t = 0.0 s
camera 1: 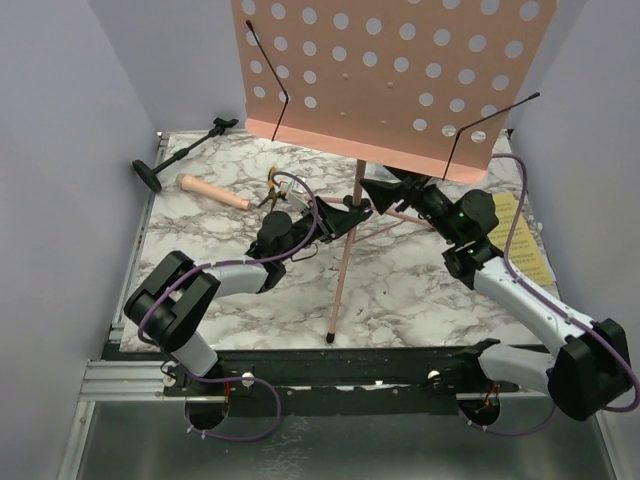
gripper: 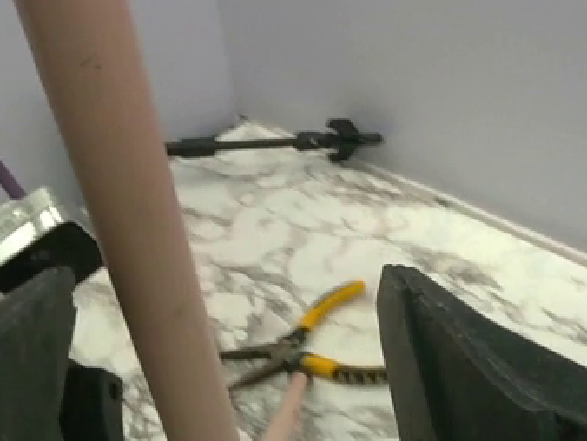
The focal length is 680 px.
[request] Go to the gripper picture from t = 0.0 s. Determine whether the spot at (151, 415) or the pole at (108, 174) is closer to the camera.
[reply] The pole at (108, 174)
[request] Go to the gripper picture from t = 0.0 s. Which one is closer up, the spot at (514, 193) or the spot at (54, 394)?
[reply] The spot at (54, 394)
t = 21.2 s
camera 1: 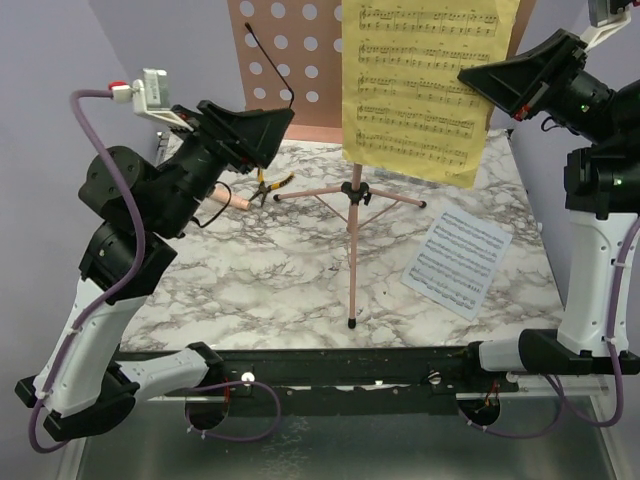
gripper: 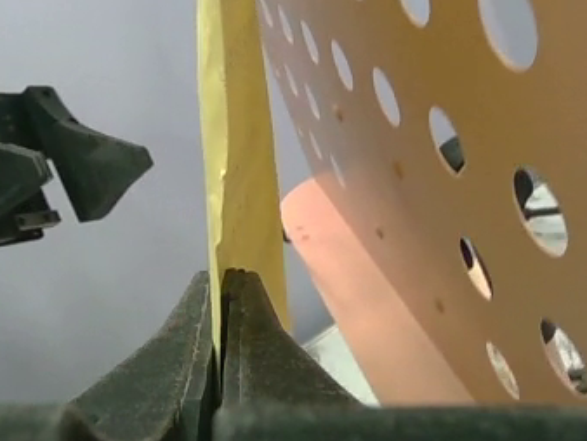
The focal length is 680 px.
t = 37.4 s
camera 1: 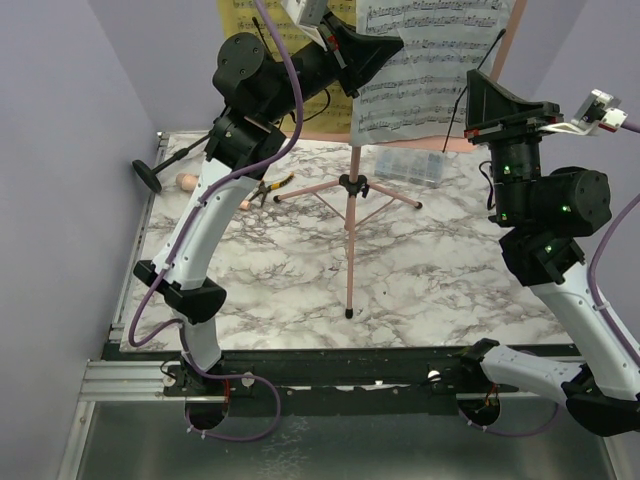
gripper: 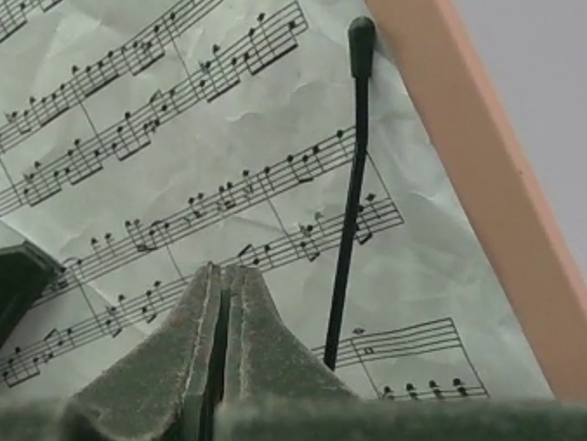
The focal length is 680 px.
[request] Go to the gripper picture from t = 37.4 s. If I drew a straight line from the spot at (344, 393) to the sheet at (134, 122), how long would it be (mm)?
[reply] 121 mm
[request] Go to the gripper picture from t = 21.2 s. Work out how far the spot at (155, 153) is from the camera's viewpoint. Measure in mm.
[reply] 886 mm
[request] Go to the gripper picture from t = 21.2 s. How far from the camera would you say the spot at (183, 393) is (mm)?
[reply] 82 mm
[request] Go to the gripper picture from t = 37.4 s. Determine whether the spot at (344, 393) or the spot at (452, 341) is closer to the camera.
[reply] The spot at (344, 393)
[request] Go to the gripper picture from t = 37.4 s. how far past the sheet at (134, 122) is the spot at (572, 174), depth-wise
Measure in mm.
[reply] 427 mm
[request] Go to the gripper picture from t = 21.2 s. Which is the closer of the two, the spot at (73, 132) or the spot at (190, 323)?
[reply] The spot at (190, 323)
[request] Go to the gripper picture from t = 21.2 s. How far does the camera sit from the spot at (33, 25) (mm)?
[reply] 769 mm
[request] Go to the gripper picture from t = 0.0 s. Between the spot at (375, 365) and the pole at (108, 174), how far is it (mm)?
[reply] 462 mm
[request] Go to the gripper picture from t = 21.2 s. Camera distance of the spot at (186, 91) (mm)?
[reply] 871 mm
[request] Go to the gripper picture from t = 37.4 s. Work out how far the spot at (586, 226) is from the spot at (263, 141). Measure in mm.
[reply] 534 mm
